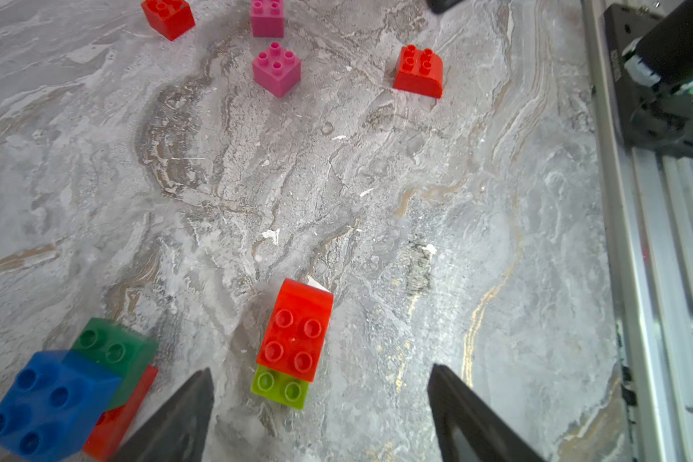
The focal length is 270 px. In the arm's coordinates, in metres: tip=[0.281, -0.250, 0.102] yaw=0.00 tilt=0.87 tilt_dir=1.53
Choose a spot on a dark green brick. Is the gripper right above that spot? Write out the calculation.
Dark green brick: at (108, 343)
Spot straight below the gripper: (317, 368)
Gap right in the picture ≈ -0.108 m
Gap up in the picture ≈ 0.012 m
Picture right, in the arm's axes = (cos(yaw), sin(yaw)) = (cos(0.00), sin(0.00)) = (1.000, 0.000)
Picture up, in the arm's axes = (-sin(yaw), cos(yaw)) = (0.000, 1.000)
Move = gap right · picture right + gap up · picture up = -0.108 · (1.000, 0.000) + 0.012 · (0.000, 1.000) = (-0.108, 0.012) m
Goal = tip + move = (0.281, -0.250) + (-0.108, 0.012) = (0.173, -0.238) m
Length of the move = √((-0.108)² + 0.012²) = 0.109 m
Lined up (within 0.02 m)? 0.109 ≥ 0.02, so no
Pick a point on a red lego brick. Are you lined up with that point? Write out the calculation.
Red lego brick: at (292, 346)
Spot straight below the gripper: (317, 368)
Gap right in the picture ≈ -0.013 m
Gap up in the picture ≈ 0.010 m
Picture right, in the arm's axes = (cos(yaw), sin(yaw)) = (cos(0.00), sin(0.00)) = (1.000, 0.000)
Picture up, in the arm's axes = (-sin(yaw), cos(yaw)) = (0.000, 1.000)
Move = gap right · picture right + gap up · picture up = -0.013 · (1.000, 0.000) + 0.010 · (0.000, 1.000) = (-0.013, 0.010) m
Goal = tip + move = (0.281, -0.250) + (-0.013, 0.010) = (0.268, -0.240) m
Length of the move = √((-0.013)² + 0.010²) = 0.016 m
Lined up (within 0.02 m)? 0.016 < 0.02, so yes
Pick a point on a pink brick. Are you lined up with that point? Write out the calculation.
Pink brick: at (276, 64)
Spot straight below the gripper: (317, 368)
Gap right in the picture ≈ -0.035 m
Gap up in the picture ≈ 0.220 m
Picture right, in the arm's axes = (cos(yaw), sin(yaw)) = (cos(0.00), sin(0.00)) = (1.000, 0.000)
Picture up, in the arm's axes = (-sin(yaw), cos(yaw)) = (0.000, 1.000)
Move = gap right · picture right + gap up · picture up = -0.035 · (1.000, 0.000) + 0.220 · (0.000, 1.000) = (-0.035, 0.220) m
Goal = tip + move = (0.281, -0.250) + (-0.035, 0.220) = (0.246, -0.030) m
Length of the move = √((-0.035)² + 0.220²) = 0.223 m
Lined up (within 0.02 m)? 0.223 ≥ 0.02, so no
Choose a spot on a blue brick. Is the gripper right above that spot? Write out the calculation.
Blue brick: at (43, 418)
Spot straight below the gripper: (317, 368)
Gap right in the picture ≈ -0.113 m
Gap up in the picture ≈ -0.016 m
Picture right, in the arm's axes = (cos(yaw), sin(yaw)) = (cos(0.00), sin(0.00)) = (1.000, 0.000)
Picture up, in the arm's axes = (-sin(yaw), cos(yaw)) = (0.000, 1.000)
Move = gap right · picture right + gap up · picture up = -0.113 · (1.000, 0.000) + (-0.016) · (0.000, 1.000) = (-0.113, -0.016) m
Goal = tip + move = (0.281, -0.250) + (-0.113, -0.016) = (0.168, -0.266) m
Length of the move = √((-0.113)² + (-0.016)²) = 0.114 m
Lined up (within 0.02 m)? 0.114 ≥ 0.02, so no
